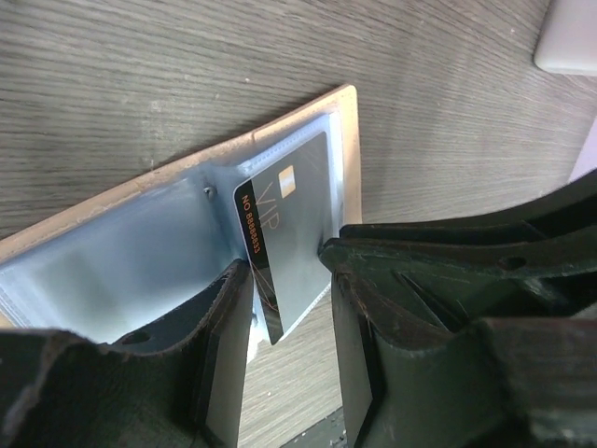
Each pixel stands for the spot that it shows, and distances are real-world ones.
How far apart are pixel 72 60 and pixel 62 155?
1.00 inches

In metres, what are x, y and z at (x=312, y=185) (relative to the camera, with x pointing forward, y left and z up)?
(0.158, -0.006, 0.018)

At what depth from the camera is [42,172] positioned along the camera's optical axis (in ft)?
0.325

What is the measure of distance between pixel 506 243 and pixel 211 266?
0.124 metres

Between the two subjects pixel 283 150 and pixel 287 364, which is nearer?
pixel 283 150

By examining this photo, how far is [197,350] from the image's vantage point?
0.221 feet

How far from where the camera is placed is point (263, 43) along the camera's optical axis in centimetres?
12.9

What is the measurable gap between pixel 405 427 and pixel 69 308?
10.1cm

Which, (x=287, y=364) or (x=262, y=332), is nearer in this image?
(x=262, y=332)

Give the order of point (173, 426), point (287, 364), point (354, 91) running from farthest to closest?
point (287, 364) > point (354, 91) > point (173, 426)

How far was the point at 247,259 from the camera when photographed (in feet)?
0.464

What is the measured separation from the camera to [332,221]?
0.593 ft

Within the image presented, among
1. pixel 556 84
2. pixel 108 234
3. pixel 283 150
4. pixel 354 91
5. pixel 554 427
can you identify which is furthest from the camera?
pixel 556 84

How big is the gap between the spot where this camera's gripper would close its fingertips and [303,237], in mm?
20

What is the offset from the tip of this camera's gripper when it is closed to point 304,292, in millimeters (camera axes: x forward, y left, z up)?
(29, -6, -14)

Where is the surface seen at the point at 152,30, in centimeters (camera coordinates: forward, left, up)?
(10.4, 4.2, 5.6)

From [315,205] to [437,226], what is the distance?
5.7 centimetres

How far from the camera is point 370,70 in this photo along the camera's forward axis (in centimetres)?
17.1

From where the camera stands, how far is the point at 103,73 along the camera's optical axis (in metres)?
0.100

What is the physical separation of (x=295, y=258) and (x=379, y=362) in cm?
10.0

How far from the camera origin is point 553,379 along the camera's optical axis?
0.103ft

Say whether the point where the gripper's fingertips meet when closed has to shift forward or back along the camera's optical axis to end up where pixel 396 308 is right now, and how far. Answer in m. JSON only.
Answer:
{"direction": "back", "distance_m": 0.055}

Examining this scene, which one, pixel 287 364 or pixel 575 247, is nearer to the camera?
pixel 575 247

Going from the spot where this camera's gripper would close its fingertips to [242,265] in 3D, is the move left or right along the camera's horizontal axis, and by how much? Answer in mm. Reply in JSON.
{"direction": "left", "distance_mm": 18}

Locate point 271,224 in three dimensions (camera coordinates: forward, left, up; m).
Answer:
(0.144, 0.011, 0.001)

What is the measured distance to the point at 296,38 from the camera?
0.450 ft

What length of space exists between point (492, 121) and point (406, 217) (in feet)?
0.372
